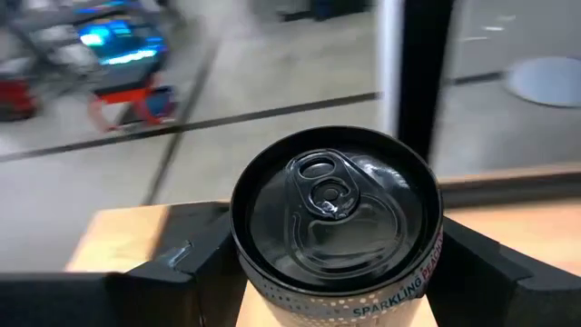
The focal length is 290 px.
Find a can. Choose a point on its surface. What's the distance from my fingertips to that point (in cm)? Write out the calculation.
Where the fingertips would meet: pixel (320, 218), depth ≈ 11.0 cm
Can: pixel (336, 210), depth ≈ 7.7 cm
Ahead = object depth - fingertip depth = 7.7 - 11.0 = -3.3 cm
Right of the fingertips ≈ 0.1 cm
Down from the fingertips ≈ -0.8 cm
Distance = √(ahead² + right² + down²) = √((-3.3)² + 0.1² + (-0.8)²) = 3.4 cm
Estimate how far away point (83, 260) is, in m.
0.326
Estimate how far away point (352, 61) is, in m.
1.999
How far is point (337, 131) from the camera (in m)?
0.092
